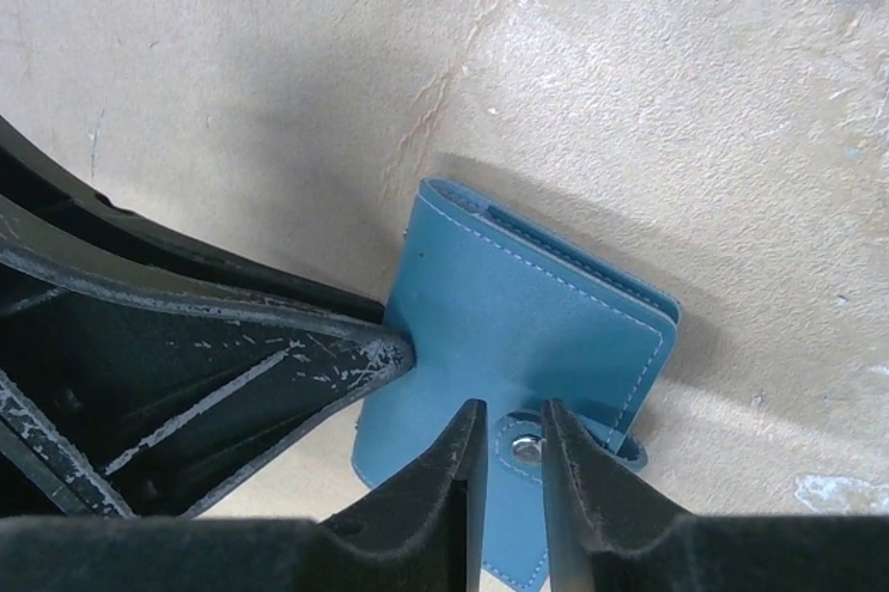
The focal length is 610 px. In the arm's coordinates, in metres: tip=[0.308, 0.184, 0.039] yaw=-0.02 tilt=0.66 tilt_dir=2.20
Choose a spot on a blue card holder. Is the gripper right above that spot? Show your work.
Blue card holder: pixel (539, 326)
Going straight down, the gripper lands at: (534, 389)
Error right in the image ~ 0.002 m
Error up in the image ~ 0.018 m
Image right, in the arm's axes = (cos(yaw), sin(yaw)) = (cos(-0.02), sin(-0.02)) = (1.000, -0.020)
Image up, in the arm's axes = (-sin(yaw), cos(yaw)) = (0.020, 1.000)
Move = error right * image right + error up * image up = 0.002 * (1.000, -0.020) + 0.018 * (0.020, 1.000) = (0.002, 0.018) m
New position = tip + move = (0.308, 0.184) + (0.002, 0.018) = (0.310, 0.202) m
Distance to move = sqrt(0.002**2 + 0.018**2) = 0.018 m
Lined up (within 0.02 m)? 0.018 < 0.02, so yes
